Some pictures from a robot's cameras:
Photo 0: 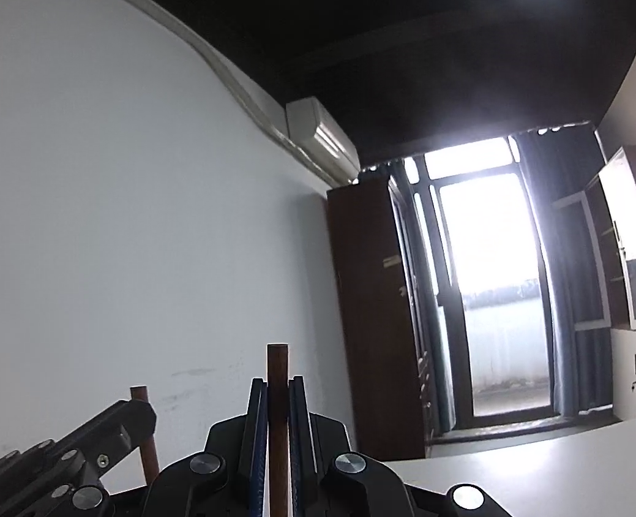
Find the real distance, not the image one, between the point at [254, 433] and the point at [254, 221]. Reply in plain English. In the real scene, the point at [254, 433] and the point at [254, 221] are separated by 1.42 meters, point to point.
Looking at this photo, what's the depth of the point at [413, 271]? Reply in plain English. In camera coordinates, the point at [413, 271] has a depth of 2.39 meters.
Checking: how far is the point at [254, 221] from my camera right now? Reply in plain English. The range from the camera to the point at [254, 221] is 1.47 meters.
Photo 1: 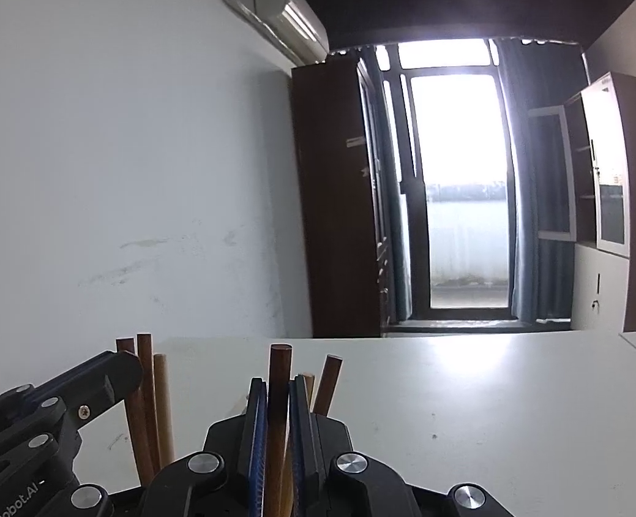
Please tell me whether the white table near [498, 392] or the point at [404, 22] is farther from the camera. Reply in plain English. When the white table near [498, 392] and the point at [404, 22] are compared by camera distance, the farther is the point at [404, 22].
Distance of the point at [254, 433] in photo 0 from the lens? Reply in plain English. The camera sees the point at [254, 433] in photo 0 at a depth of 0.09 meters.
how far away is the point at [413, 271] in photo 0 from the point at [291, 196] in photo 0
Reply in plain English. The segment joining the point at [291, 196] in photo 0 and the point at [413, 271] in photo 0 has a length of 1.00 meters.
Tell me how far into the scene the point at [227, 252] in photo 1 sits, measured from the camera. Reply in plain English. The point at [227, 252] in photo 1 sits 1.33 meters from the camera.
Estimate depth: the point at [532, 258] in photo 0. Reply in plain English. The depth at the point at [532, 258] in photo 0 is 2.60 meters.
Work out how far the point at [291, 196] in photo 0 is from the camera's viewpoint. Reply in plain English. The point at [291, 196] in photo 0 is at a depth of 1.86 meters.
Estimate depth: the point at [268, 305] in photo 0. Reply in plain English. The point at [268, 305] in photo 0 sits 1.42 meters from the camera.
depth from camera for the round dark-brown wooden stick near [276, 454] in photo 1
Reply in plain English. From the look of it, the round dark-brown wooden stick near [276, 454] in photo 1 is 0.11 meters from the camera.
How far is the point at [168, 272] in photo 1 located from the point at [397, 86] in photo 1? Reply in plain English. The vector from the point at [168, 272] in photo 1 to the point at [397, 86] in photo 1 has a length of 2.50 meters.
